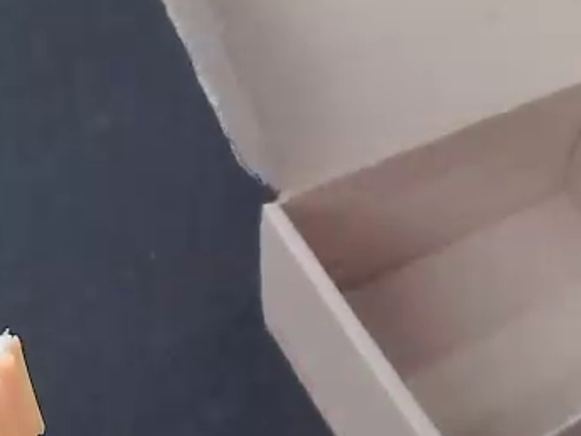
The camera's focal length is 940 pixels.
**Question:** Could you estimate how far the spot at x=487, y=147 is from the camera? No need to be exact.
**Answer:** About 0.38 m

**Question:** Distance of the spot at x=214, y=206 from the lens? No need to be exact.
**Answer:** About 0.44 m

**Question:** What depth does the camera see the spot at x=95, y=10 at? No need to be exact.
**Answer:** About 0.52 m

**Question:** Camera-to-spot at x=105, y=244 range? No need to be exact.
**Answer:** About 0.43 m

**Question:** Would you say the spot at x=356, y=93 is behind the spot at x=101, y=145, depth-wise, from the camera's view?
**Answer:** No

